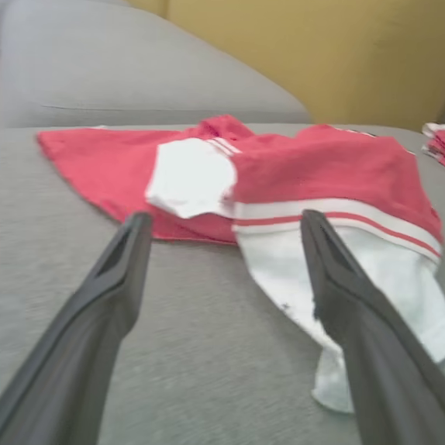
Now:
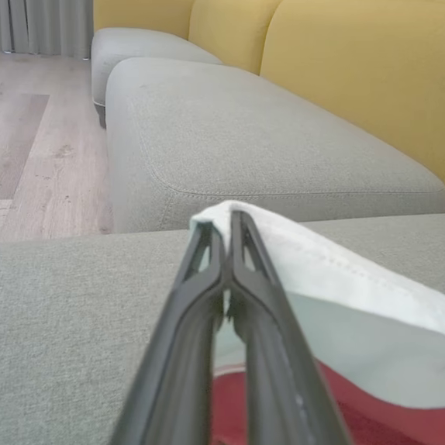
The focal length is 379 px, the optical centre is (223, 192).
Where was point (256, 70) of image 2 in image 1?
[164, 14]
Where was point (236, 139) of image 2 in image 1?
[110, 63]
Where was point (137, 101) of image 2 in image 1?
[21, 33]
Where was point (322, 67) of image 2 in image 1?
[218, 7]
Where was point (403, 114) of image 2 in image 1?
[280, 48]
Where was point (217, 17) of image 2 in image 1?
out of view
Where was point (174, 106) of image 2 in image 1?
[56, 36]
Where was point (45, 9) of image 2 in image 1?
out of view
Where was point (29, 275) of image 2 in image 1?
out of view
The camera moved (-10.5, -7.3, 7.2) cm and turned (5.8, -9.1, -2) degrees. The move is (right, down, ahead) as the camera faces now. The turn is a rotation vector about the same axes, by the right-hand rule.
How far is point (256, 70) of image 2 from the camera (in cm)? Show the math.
In image 1: (164, 14)
Lens distortion: small
Corrected for the turn = (164, 14) rotated by (-5.8, 9.1, 2) degrees = (231, 60)
Shift in x = 231 - 256 = -25 px
Pixels from centre = 231 - 223 = 8 px
Depth = (focal length * move right - pixels from centre * move ahead) / shift = (379 * (-10.5) - 8 * 7.2) / (-25) = (-3979.5 - 57.6) / (-25) = -4037.1 / (-25) = 161.5 cm
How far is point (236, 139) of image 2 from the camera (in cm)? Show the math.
In image 1: (110, 63)
Lens distortion: small
Corrected for the turn = (110, 63) rotated by (-5.8, 9.1, 2) degrees = (179, 105)
Shift in x = 179 - 236 = -57 px
Pixels from centre = 179 - 223 = -44 px
Depth = (focal length * move right - pixels from centre * move ahead) / shift = (379 * (-10.5) - (-44) * 7.2) / (-57) = (-3979.5 - (-316.8)) / (-57) = -3662.7 / (-57) = 64.3 cm
